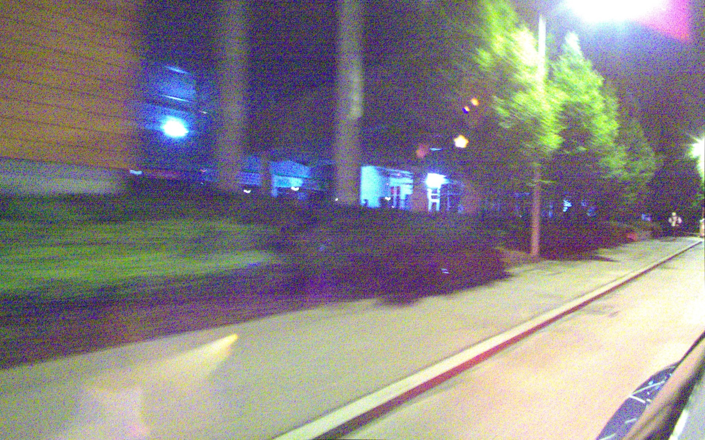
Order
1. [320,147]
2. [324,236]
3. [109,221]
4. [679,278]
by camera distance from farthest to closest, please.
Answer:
[320,147], [679,278], [324,236], [109,221]

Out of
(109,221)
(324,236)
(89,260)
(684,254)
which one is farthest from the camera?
(684,254)

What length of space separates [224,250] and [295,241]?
59.0 inches

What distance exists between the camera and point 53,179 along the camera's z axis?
628cm

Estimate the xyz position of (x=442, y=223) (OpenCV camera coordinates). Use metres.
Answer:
(2.71, 0.22, 10.41)

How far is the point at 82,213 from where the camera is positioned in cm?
573

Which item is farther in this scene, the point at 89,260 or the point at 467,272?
the point at 467,272

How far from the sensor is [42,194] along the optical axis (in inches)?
243

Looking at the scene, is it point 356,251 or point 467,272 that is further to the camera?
point 467,272

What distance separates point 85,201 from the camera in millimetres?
6339

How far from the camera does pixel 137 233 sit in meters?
5.63

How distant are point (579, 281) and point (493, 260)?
2151mm

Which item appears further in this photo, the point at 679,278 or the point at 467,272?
the point at 679,278

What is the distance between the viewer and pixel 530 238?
1294cm

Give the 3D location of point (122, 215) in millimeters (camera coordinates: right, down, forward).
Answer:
(-3695, -1, 5974)

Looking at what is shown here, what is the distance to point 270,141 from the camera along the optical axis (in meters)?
25.1

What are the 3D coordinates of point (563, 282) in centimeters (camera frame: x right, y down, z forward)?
(469, 140, 792)

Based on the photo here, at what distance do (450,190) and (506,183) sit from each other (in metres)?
2.41

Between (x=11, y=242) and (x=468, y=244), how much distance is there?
390 inches

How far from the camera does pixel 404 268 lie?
7590 mm

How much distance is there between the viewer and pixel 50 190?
6244 millimetres

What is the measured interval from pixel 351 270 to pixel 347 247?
0.47 meters

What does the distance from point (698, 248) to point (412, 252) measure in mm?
18620
